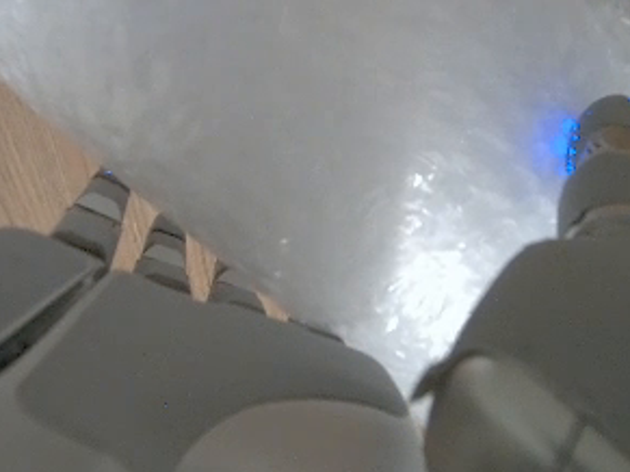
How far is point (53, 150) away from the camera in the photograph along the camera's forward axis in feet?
0.81

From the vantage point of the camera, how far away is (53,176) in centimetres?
25.8

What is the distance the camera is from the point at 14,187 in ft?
0.88

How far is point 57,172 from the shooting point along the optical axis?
0.26m

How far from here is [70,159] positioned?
9.83 inches
